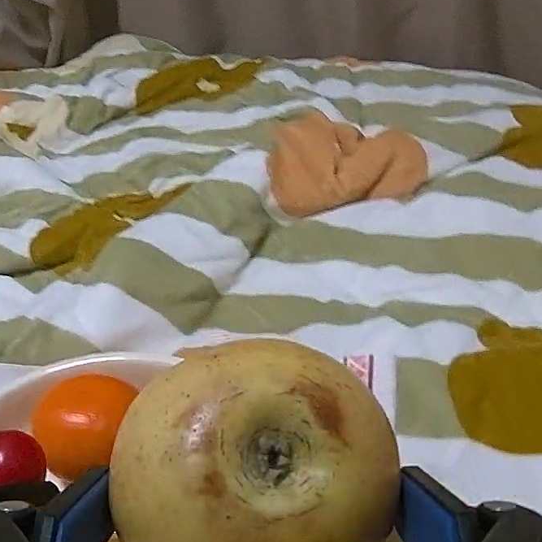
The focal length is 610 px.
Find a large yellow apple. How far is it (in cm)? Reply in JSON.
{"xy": [253, 483], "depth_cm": 10.7}
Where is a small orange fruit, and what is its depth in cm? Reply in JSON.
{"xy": [78, 416], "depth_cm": 27.2}
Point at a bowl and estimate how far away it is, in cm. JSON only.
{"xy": [10, 409], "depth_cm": 30.4}
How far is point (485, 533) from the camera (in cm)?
9.4
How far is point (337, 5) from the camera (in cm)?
114.1
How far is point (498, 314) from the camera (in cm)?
58.9
